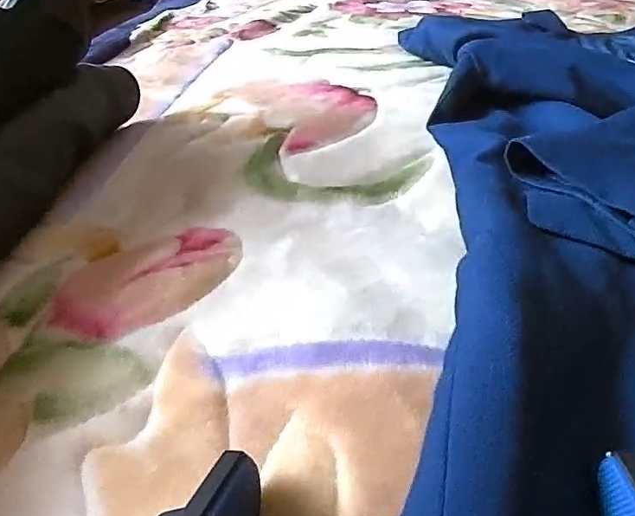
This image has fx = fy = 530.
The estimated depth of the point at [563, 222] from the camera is 18 cm.
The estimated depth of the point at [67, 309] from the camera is 20 cm.
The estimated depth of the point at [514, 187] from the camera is 20 cm.
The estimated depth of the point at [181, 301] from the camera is 19 cm.
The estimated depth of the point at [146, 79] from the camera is 48 cm.
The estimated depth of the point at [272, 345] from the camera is 16 cm.
